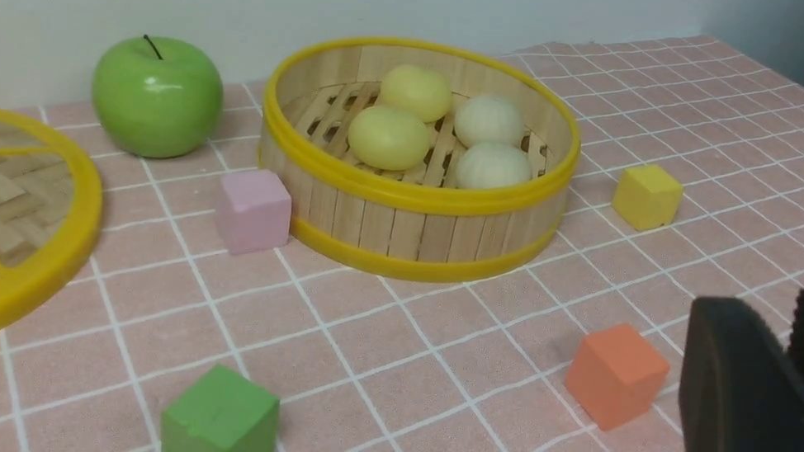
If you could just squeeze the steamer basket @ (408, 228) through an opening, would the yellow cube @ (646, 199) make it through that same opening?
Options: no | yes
yes

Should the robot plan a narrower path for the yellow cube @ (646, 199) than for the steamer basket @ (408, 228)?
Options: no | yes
yes

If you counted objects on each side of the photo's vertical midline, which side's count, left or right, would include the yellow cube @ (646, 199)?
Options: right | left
right

